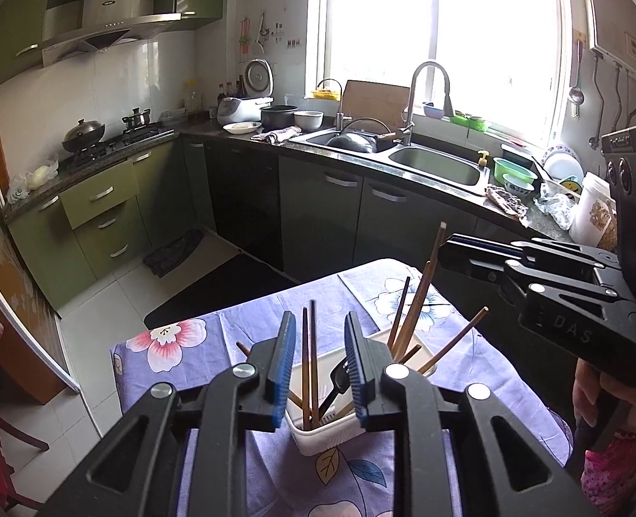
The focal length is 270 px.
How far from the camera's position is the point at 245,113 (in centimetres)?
128.1

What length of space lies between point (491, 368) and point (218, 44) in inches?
92.15

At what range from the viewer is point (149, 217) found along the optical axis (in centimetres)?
149.5

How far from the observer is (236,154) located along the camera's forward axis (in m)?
1.212

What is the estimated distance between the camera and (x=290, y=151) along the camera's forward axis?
100.1 cm

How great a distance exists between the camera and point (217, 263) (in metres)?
1.647

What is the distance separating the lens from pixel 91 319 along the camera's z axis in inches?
46.61

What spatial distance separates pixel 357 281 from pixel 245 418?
1.566 ft

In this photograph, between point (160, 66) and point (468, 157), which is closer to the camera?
point (468, 157)

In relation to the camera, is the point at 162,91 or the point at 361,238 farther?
the point at 162,91

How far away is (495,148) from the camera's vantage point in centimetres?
96.5

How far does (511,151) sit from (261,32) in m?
1.659

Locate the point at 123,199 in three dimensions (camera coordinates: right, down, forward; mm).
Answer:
(-1105, -330, 1218)

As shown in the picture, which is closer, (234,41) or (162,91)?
(234,41)

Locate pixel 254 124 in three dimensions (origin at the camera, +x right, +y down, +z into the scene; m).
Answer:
(-0.330, -0.691, 1.248)

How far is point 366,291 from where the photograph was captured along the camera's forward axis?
0.511 metres

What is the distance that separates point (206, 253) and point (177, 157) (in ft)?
2.226
